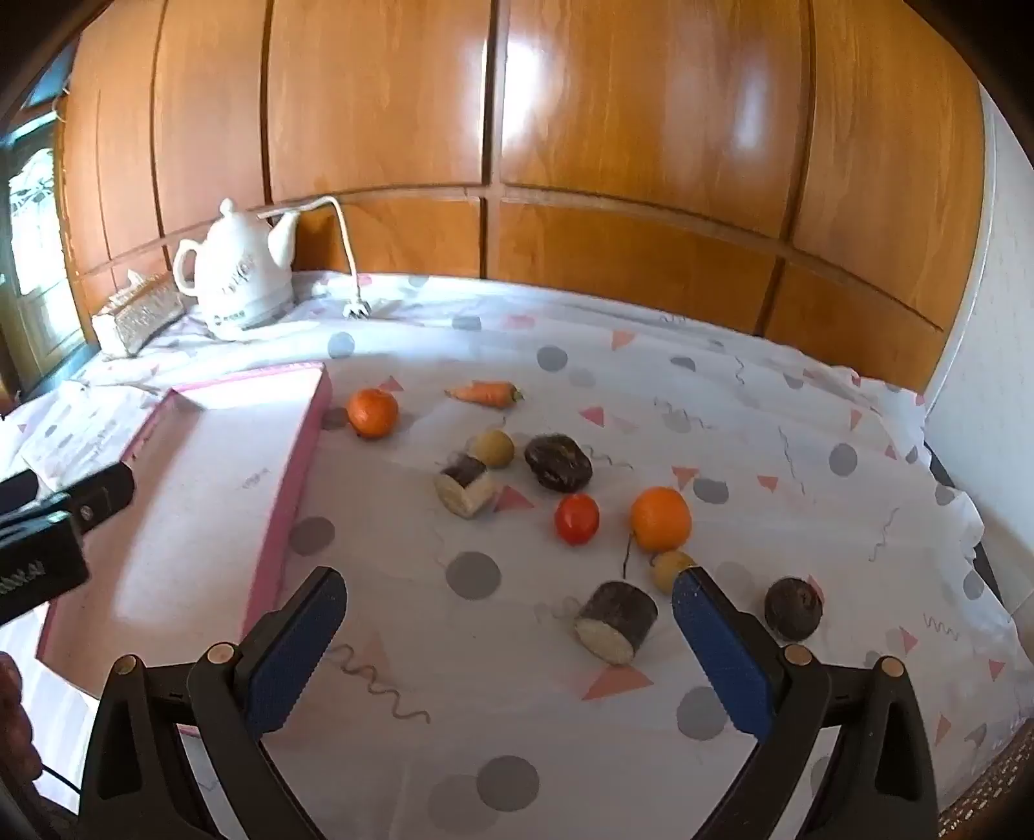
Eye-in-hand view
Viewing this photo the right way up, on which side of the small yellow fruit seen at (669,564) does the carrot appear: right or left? Left
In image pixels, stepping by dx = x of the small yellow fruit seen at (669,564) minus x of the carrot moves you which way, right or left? Right
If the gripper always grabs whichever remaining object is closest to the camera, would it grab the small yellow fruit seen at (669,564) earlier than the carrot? Yes
